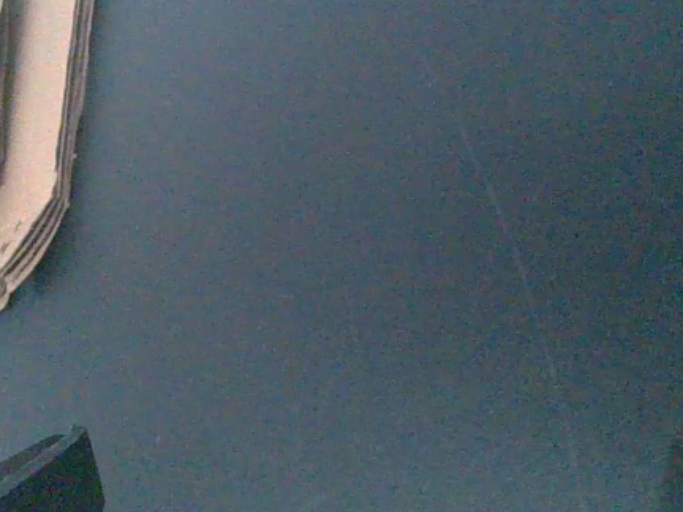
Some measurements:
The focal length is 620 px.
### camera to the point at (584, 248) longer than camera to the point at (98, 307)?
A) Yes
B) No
B

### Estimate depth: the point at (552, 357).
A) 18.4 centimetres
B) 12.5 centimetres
A

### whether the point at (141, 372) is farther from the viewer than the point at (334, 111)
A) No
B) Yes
B

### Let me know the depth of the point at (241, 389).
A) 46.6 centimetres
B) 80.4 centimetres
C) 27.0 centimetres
C

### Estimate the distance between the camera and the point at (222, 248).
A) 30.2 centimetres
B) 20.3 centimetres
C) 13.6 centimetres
A

